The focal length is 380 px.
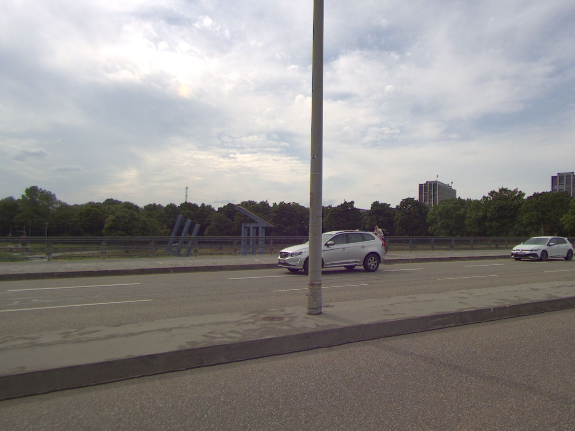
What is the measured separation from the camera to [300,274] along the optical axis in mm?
12945

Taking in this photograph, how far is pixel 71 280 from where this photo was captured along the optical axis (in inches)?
442

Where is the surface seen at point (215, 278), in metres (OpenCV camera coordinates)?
(-2.14, 1.81, 11.51)

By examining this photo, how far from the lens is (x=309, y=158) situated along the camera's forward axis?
5536mm

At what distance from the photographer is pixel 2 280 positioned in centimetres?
1149

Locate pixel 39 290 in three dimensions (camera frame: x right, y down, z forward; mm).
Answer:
(-5723, 1673, 9047)

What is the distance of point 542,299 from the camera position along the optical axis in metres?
6.65

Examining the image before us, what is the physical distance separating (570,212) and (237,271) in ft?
228

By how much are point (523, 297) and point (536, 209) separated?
255ft

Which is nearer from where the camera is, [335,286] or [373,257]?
[335,286]

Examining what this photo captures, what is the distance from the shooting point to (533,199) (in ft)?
236

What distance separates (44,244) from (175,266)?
21.9 ft

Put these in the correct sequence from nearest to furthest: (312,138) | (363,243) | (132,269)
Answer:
(312,138)
(132,269)
(363,243)

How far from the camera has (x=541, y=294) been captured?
264 inches

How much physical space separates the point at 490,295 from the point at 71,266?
1358 centimetres

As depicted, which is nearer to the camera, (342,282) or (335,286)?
(335,286)

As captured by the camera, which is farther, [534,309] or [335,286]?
[335,286]

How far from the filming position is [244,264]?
16.9 m

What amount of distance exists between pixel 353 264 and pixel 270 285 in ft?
26.6

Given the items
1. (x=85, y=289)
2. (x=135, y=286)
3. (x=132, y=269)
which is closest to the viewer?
(x=85, y=289)

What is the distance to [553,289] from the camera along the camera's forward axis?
23.5 feet

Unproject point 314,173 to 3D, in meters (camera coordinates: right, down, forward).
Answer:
(0.39, -0.58, 5.48)

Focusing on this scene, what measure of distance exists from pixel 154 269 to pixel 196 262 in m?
1.84
